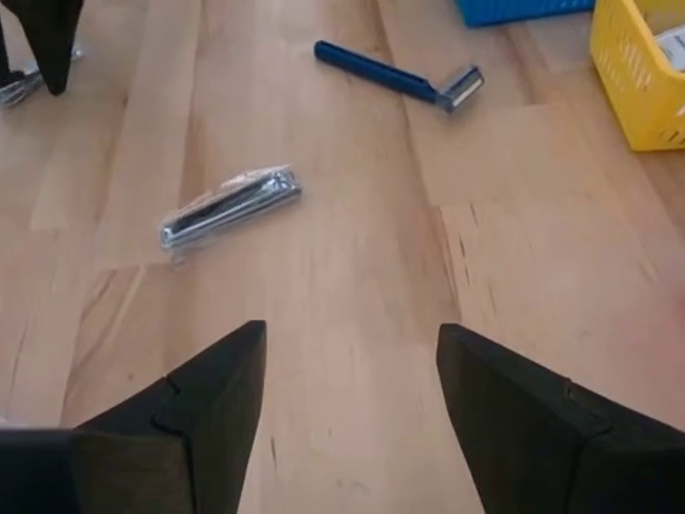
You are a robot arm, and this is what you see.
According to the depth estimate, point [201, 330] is 21.8 cm from the camera.
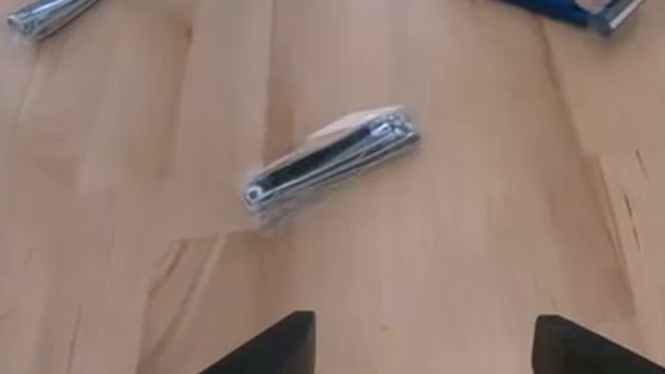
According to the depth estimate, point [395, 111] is 25.7 cm from the camera.
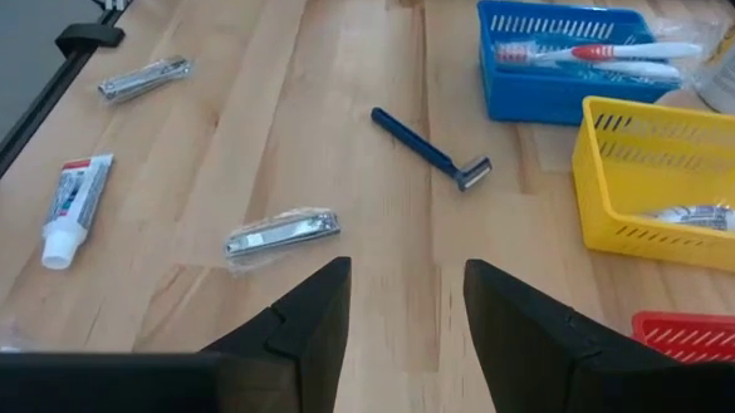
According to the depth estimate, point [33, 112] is 36.0 cm from the camera.
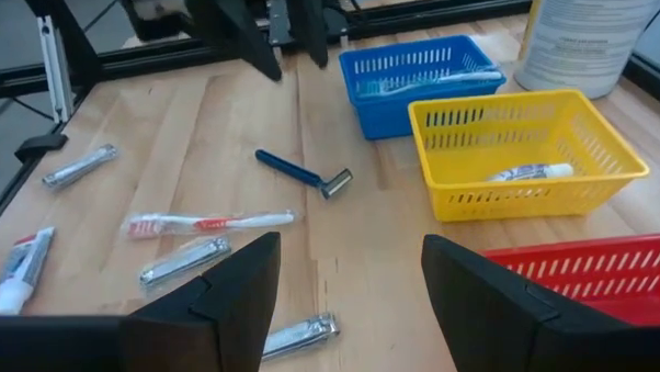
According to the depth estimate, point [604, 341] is 4.6 cm from the camera.
